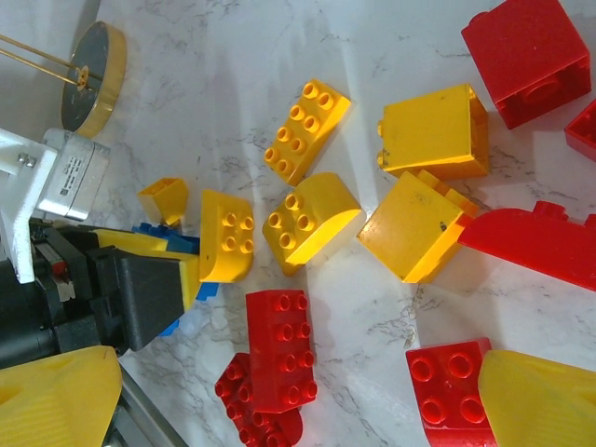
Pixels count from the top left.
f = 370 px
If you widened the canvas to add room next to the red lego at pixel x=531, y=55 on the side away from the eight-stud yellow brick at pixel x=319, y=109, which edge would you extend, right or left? right
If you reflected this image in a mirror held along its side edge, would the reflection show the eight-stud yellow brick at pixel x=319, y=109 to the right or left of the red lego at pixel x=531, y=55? right
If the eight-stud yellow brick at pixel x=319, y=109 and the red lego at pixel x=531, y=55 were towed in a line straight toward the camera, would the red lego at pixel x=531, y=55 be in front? yes
